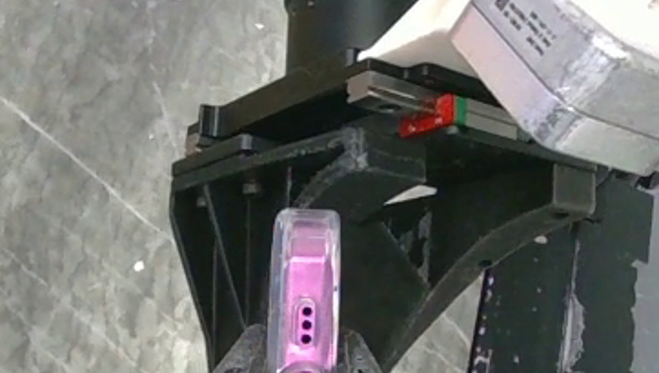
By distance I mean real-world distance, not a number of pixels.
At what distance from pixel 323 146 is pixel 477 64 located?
0.046 metres

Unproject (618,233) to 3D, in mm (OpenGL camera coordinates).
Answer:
(222, -37, -598)

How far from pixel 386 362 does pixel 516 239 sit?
0.060m

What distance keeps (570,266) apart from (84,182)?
0.346 metres

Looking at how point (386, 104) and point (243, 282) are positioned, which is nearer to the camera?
point (386, 104)

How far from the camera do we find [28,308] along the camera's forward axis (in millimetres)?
462

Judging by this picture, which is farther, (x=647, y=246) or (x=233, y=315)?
(x=647, y=246)

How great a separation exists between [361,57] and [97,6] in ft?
1.448

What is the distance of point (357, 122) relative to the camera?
202 mm

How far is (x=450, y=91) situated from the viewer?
0.196 meters

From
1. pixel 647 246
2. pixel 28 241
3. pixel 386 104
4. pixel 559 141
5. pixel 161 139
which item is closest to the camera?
pixel 559 141

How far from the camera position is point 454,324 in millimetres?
527

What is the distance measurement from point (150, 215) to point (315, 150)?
33.5 cm

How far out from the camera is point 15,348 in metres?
0.448

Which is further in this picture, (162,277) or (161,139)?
(161,139)

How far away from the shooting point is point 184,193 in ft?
0.822

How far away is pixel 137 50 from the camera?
0.578m

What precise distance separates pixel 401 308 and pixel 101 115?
1.159 feet

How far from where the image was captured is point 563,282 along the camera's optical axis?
22.16 inches

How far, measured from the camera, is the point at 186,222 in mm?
254

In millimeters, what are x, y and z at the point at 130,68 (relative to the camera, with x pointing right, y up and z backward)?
(-141, 83, -568)

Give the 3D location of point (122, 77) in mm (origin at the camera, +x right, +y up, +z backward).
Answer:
(-145, 76, -563)

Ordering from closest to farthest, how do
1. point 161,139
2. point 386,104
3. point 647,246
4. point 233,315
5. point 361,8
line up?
point 386,104
point 361,8
point 233,315
point 161,139
point 647,246
